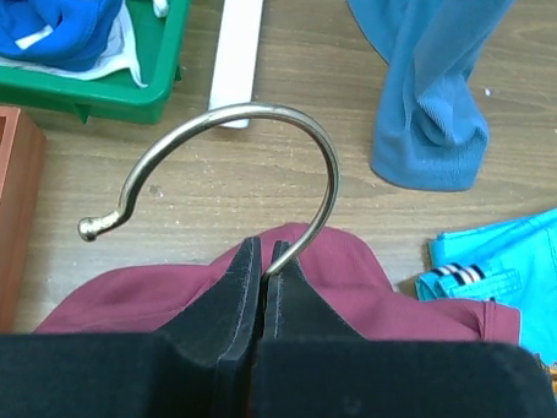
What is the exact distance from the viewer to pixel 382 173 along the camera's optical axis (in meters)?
0.358

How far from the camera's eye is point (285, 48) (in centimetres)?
38.6

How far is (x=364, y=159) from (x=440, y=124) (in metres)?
0.070

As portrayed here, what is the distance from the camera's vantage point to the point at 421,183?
1.172 ft

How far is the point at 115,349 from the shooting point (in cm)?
3.4

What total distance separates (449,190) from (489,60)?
13.0cm

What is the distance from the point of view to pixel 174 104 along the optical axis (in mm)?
364

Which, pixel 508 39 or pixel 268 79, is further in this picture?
pixel 508 39

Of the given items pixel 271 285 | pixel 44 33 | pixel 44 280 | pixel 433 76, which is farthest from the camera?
pixel 44 33

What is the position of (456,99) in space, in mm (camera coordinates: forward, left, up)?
(340, -128, 79)

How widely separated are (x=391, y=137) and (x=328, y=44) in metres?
0.107

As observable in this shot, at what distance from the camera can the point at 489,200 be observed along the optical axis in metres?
0.367

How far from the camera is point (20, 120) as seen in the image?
0.301 metres

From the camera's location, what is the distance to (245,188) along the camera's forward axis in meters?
0.351

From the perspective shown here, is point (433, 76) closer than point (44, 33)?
Yes

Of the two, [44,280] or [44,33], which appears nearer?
[44,280]

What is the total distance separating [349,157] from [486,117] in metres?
0.124

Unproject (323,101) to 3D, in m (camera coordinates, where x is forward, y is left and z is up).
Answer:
(0.376, -0.036, 0.085)

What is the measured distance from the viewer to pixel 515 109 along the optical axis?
15.42 inches

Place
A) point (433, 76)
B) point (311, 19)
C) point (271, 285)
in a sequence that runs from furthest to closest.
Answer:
point (311, 19) → point (433, 76) → point (271, 285)

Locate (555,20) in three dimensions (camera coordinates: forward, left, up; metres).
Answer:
(0.421, -0.252, 0.172)

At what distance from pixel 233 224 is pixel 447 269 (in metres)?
0.150

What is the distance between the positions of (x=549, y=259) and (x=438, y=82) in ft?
0.468
